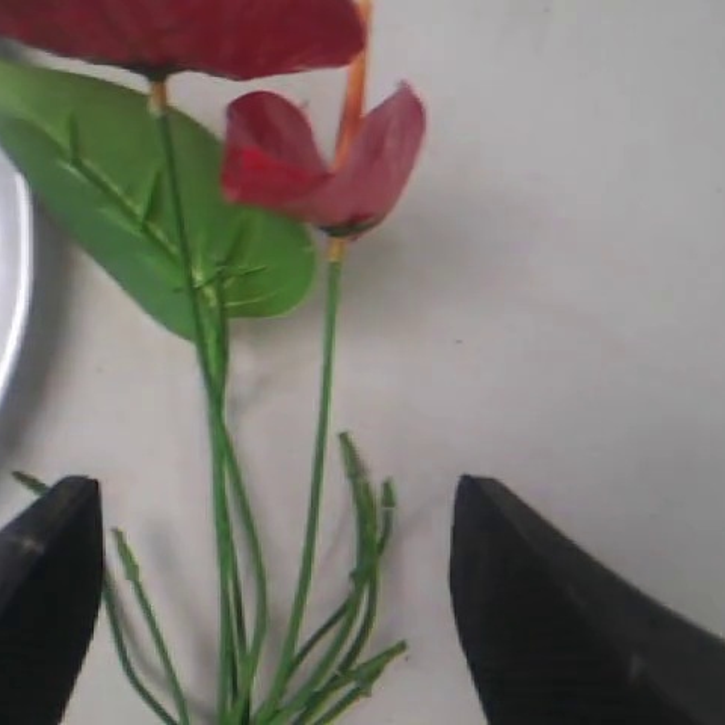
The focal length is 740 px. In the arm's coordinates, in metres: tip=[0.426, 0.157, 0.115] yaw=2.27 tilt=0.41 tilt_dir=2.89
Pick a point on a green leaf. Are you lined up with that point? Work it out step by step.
Green leaf: at (80, 136)
Where the gripper would land: (139, 376)
Gap right in the picture ≈ -0.023 m
Gap up in the picture ≈ 0.070 m
Picture right, in the arm's axes = (cos(yaw), sin(yaw)) = (cos(2.27), sin(2.27)) = (-0.644, 0.765)
Picture up, in the arm's axes = (-sin(yaw), cos(yaw)) = (-0.765, -0.644)
Move = gap right * picture right + gap up * picture up = -0.023 * (-0.644, 0.765) + 0.070 * (-0.765, -0.644) = (-0.039, -0.063) m
Target = tip + move = (0.426, 0.157) + (-0.039, -0.063) = (0.387, 0.094) m
Length of the move = sqrt((-0.039)^2 + (-0.063)^2) = 0.074 m
Lined up (within 0.02 m)? 0.074 >= 0.02, so no
